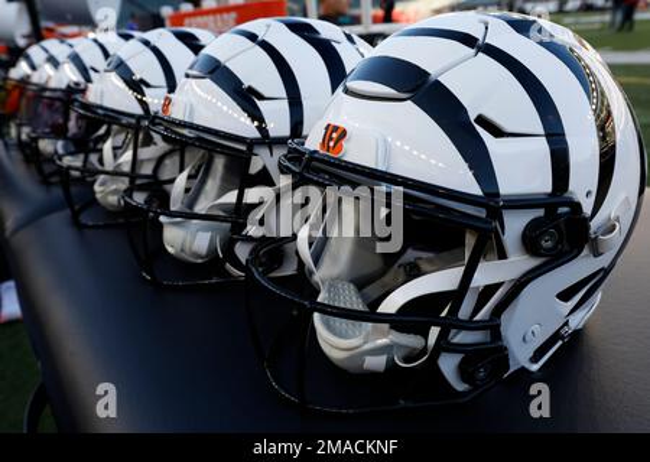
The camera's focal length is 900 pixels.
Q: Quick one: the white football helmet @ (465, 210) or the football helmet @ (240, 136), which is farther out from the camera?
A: Looks like the football helmet.
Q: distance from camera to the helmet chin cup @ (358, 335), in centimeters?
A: The depth is 66.5 centimeters.
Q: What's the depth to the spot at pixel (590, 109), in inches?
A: Approximately 25.5 inches.
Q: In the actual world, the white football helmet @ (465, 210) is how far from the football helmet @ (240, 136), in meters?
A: The distance is about 0.267 meters.
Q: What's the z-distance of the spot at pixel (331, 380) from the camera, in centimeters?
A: It's roughly 67.6 centimeters from the lens.
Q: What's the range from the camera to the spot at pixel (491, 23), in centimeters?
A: It's about 67.6 centimeters away.
